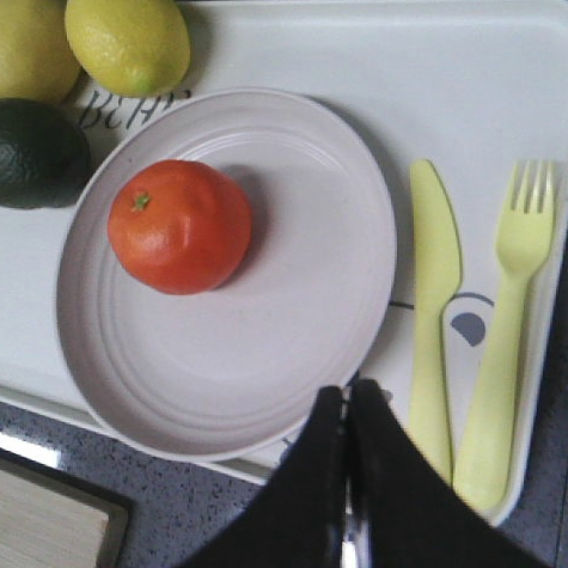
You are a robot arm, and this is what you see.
To reach the wooden cutting board at <29, 520>, the yellow lemon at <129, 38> would have to move horizontally in the image, toward the left.
In this photo, the way the tray at <472, 84> must go, left or right, to reach the plate at <209, 376> is left.
The tray at <472, 84>, when compared with the orange at <179, 215> in the photo, sits on the right.
Sliding the orange at <179, 215> over to the wooden cutting board at <29, 520> would move it in the image in this vertical direction: down.
